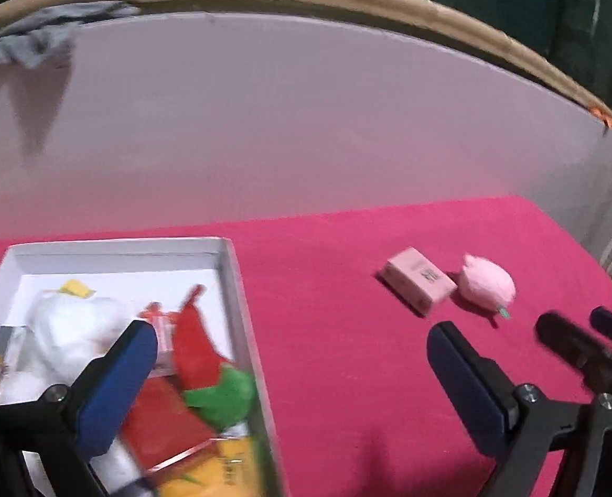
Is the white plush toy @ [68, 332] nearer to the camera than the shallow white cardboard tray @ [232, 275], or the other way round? the white plush toy
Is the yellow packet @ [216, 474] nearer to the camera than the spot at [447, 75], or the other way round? the yellow packet @ [216, 474]
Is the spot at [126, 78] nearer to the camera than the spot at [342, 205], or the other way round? the spot at [126, 78]
